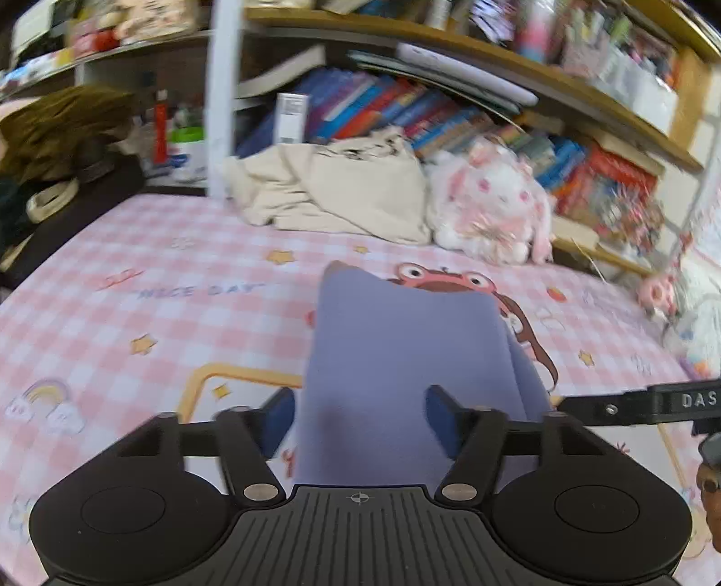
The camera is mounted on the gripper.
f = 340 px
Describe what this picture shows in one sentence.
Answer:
A black two-fingered gripper is held over a folded purple cloth on a covered table, with a cream cloth, a pink and white plush toy and shelves of books behind it.
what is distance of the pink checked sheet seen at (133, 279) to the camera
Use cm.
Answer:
33.1 cm.
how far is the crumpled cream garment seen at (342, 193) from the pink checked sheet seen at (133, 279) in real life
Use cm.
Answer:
That's roughly 31.4 cm.
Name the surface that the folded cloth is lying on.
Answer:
A table with a pink and white checked cover
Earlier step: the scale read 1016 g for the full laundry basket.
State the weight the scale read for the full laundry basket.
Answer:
1016 g
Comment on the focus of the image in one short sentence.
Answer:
The image is slightly soft, with the gripper and the background a little blurred.
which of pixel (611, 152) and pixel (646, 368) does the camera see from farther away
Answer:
Pixel (611, 152) is farther.
